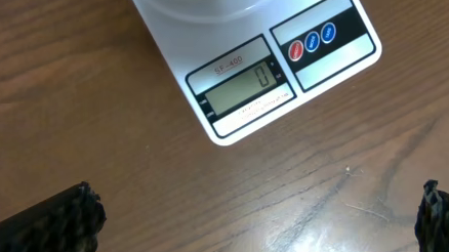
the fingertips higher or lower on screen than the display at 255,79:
lower
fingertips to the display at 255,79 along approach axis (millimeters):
159
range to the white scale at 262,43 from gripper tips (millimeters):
170
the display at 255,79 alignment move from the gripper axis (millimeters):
left 5; down 30
